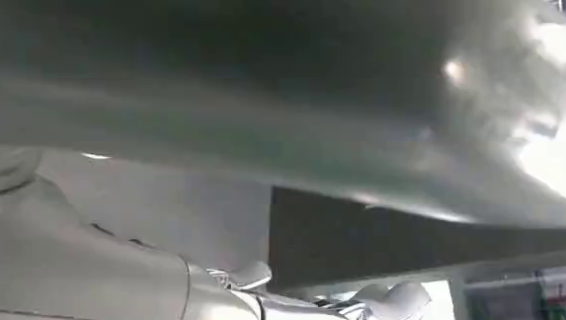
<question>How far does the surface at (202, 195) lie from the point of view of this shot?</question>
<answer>30.5 centimetres.</answer>
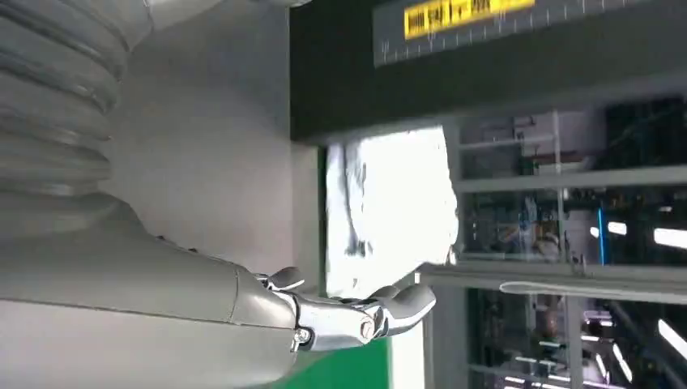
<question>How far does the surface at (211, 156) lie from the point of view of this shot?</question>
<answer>24.9 centimetres.</answer>
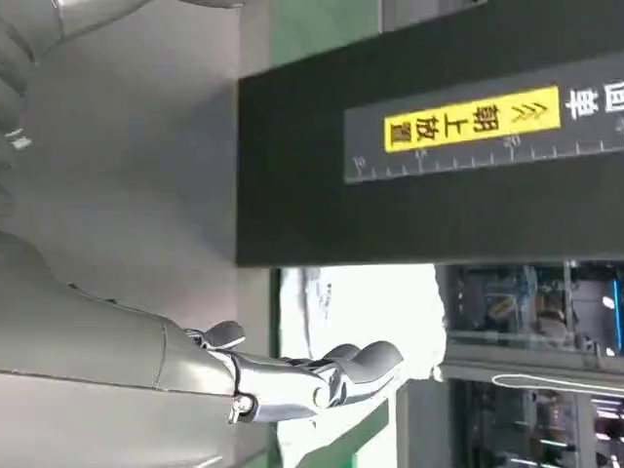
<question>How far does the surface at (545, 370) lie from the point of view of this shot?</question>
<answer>191.2 centimetres.</answer>
